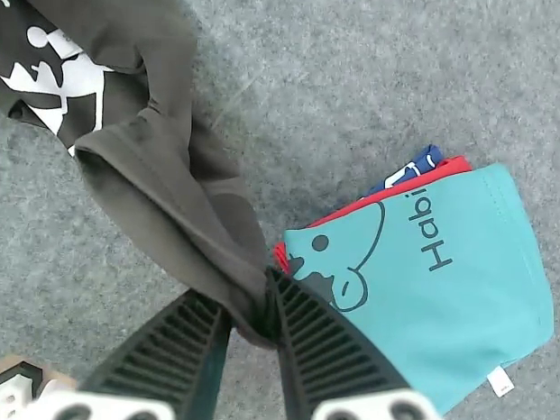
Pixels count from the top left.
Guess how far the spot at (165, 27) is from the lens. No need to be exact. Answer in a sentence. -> The camera sees the spot at (165, 27) at a depth of 0.23 m.
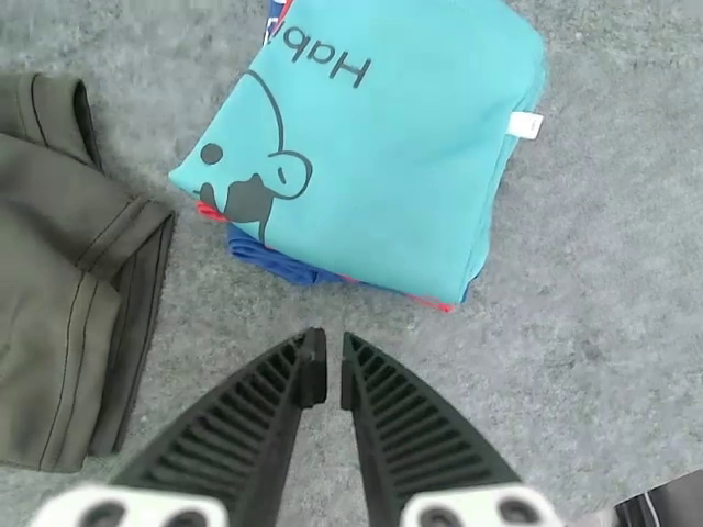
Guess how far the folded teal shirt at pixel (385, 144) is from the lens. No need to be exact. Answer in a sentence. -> The camera sees the folded teal shirt at pixel (385, 144) at a depth of 0.23 m.
